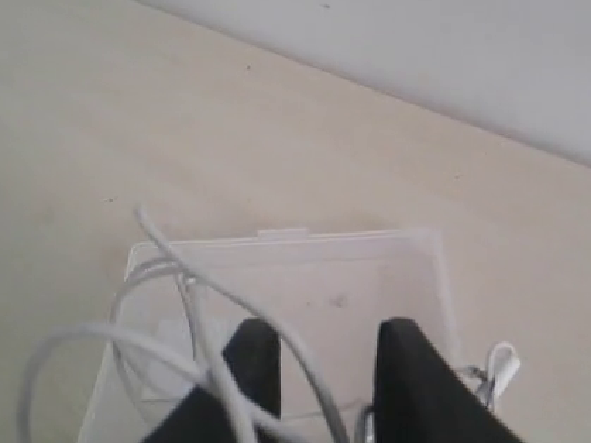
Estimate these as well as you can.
Query: how far in front of the tool tip is the case near [340, 274], along the approach
Give it in meters. No need to be exact. Leave out the unit.
Result: 0.12
Query: Does the direction the gripper faces take it within 0.023 m of the case near [340, 274]? Write 1 for yes and 0 for no.
Result: 0
